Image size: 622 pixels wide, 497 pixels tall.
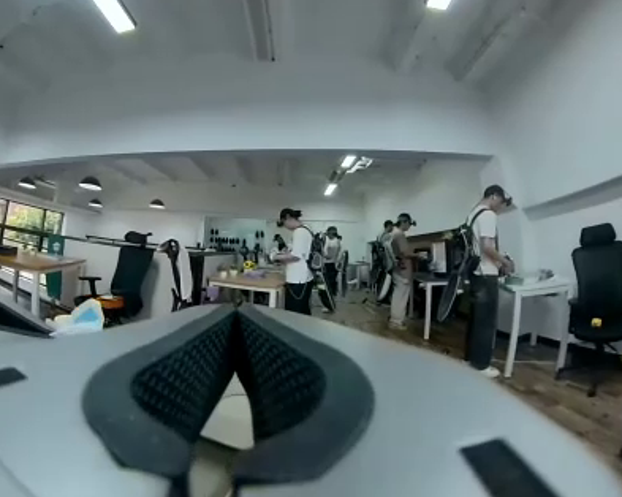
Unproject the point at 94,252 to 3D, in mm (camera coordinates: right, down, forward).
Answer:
(-2358, 183, 1998)

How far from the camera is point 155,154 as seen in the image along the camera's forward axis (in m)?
2.232

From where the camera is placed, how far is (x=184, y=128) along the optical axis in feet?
7.246

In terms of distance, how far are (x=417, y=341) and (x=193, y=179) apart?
489.5 centimetres

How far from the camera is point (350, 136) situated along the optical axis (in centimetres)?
240.6

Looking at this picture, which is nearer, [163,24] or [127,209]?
[163,24]

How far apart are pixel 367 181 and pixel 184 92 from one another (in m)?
4.194

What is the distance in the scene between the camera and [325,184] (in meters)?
5.187

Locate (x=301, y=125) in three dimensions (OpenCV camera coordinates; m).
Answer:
(-0.054, -1.294, 2.351)

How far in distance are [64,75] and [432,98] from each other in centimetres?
552.9

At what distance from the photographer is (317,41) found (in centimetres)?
218.2

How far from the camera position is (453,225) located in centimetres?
368.4

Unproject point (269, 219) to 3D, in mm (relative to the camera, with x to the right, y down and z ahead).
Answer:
(-857, -606, 5023)

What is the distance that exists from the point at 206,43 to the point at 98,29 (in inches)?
56.94

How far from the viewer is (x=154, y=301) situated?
6.875ft

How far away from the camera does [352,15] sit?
1822 mm

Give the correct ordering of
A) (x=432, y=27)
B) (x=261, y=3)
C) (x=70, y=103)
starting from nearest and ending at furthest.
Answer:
(x=261, y=3)
(x=432, y=27)
(x=70, y=103)

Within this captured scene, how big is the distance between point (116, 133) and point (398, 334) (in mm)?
4534

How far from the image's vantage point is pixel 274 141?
2324mm

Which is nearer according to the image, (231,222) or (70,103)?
(70,103)

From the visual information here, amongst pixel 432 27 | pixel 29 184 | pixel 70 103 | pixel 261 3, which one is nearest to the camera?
pixel 261 3

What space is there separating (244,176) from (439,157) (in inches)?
142.22
